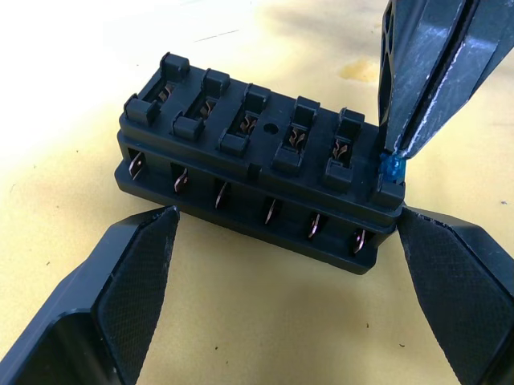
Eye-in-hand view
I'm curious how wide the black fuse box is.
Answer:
0.051 m
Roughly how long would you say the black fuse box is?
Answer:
0.089 m
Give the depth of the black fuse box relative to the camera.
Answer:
0.095 m
